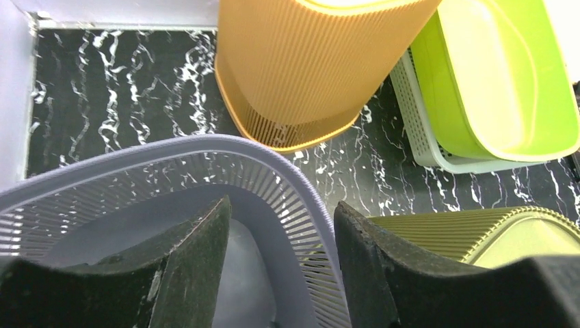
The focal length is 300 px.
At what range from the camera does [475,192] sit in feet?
1.843

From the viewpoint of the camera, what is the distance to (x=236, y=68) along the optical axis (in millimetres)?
399

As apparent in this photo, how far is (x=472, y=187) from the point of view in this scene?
0.564 m

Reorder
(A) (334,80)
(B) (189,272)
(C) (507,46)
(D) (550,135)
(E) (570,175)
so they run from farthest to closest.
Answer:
1. (E) (570,175)
2. (C) (507,46)
3. (D) (550,135)
4. (A) (334,80)
5. (B) (189,272)

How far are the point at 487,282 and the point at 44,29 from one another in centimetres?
68.3

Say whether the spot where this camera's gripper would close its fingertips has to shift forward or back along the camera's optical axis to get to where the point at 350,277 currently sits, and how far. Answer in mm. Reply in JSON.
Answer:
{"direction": "back", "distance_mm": 37}

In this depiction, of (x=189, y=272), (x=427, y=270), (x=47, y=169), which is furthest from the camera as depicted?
(x=47, y=169)

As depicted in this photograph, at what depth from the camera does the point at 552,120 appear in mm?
500

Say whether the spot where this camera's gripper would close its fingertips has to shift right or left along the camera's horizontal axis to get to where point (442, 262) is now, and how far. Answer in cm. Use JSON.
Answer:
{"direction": "right", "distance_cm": 4.0}

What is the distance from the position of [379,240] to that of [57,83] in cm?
58.2

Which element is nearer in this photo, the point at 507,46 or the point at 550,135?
the point at 550,135

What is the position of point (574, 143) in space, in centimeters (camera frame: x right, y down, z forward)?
(45.6, -3.7, 45.9)

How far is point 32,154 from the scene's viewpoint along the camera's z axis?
0.445m

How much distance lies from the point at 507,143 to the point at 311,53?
0.448 metres

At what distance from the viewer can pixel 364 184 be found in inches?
20.75

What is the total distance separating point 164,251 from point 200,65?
51.0 centimetres

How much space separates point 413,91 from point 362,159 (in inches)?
5.62

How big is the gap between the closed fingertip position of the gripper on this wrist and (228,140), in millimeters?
70

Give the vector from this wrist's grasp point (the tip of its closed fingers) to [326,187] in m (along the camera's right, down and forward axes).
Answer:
(0.074, 0.017, 0.364)

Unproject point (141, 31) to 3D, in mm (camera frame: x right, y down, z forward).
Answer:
(-258, -245, 530)

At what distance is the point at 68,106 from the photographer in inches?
18.57

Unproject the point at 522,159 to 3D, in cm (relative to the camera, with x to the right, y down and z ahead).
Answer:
(32.1, -1.0, 39.5)

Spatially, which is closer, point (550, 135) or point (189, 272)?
point (189, 272)

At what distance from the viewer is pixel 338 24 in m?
0.243

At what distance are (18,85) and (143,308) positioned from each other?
23.01 inches

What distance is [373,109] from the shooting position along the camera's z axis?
1.869 feet
